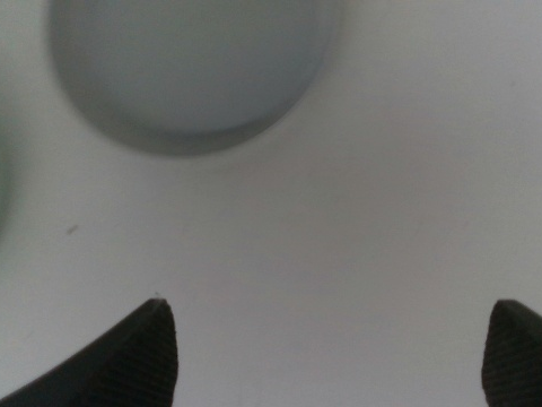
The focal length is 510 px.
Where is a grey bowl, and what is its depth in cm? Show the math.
Pixel: (194, 68)
Endpoints: (58, 78), (315, 78)
Size in pixels = 315 − 58 = 257 px
Physical size ≈ 17.0 cm
Distance = focal length × physical size ÷ size in pixels = 510 × 17.0 ÷ 257 = 33.7 cm
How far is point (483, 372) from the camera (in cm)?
11.8
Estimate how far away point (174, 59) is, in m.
0.329
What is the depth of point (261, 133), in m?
0.314
